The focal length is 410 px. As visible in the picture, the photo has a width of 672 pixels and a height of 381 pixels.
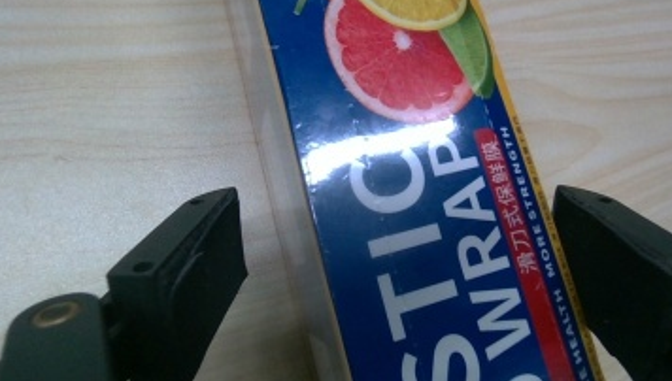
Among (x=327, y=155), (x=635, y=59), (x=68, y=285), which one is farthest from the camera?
(x=635, y=59)

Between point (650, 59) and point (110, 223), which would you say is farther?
point (650, 59)

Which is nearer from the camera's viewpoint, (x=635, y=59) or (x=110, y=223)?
(x=110, y=223)

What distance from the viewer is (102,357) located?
0.164 ft

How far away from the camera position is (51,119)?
0.113 metres

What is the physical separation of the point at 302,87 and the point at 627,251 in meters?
0.064

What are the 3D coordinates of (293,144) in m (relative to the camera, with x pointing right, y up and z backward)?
(-0.007, 0.008, -0.072)

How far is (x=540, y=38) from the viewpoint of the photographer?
16.3cm

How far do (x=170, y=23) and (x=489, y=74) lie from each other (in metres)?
0.096

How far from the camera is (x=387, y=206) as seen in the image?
0.074 meters

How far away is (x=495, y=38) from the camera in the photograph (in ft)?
0.515

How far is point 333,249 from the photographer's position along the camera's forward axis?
7.0 cm

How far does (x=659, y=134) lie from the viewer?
0.170 metres

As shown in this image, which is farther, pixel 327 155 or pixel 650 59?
pixel 650 59

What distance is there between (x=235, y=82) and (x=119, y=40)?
34 mm

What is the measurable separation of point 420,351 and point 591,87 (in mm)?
150

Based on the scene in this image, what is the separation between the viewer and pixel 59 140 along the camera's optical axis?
112mm

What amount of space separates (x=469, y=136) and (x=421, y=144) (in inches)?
0.43

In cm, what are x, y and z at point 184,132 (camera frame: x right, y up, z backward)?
(-4.4, 1.7, -12.1)

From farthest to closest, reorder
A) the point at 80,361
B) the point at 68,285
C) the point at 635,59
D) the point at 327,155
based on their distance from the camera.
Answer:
the point at 635,59 → the point at 68,285 → the point at 327,155 → the point at 80,361

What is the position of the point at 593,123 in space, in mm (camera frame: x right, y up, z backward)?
(106, 27, -162)

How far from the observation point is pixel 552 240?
0.079 metres

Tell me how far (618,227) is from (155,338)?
0.265 feet
